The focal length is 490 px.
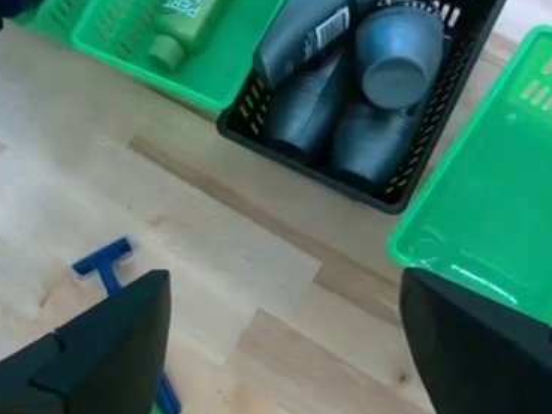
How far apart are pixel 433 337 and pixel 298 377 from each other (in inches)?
8.47

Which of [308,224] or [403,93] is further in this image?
[308,224]

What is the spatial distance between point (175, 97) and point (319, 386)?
0.212 m

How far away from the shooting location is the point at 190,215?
320 mm

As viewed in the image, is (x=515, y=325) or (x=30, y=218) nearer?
(x=515, y=325)

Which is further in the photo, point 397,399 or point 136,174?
point 136,174

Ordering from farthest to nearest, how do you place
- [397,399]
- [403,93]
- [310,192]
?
[310,192], [397,399], [403,93]

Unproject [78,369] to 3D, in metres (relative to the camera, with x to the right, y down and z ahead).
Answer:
(-0.026, 0.021, 0.061)

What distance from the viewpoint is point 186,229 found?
0.318m

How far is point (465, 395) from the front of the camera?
8.3cm

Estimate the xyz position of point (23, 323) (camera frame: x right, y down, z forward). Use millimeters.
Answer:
(-168, 77, 313)

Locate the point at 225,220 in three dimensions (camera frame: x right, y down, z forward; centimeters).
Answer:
(-3.4, 0.9, 31.7)

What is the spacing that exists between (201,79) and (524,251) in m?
0.233

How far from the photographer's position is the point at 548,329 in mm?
77

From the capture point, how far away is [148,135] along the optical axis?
334 mm

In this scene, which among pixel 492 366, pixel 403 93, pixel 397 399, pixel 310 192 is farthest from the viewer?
pixel 310 192

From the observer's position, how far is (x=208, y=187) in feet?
1.058

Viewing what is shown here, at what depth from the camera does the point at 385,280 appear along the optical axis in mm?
302

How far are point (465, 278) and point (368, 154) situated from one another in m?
0.100

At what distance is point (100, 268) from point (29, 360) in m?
0.258

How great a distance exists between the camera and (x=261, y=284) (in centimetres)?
30.7

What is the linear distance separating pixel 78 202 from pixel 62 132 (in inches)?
2.14

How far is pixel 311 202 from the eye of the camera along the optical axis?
31.5cm
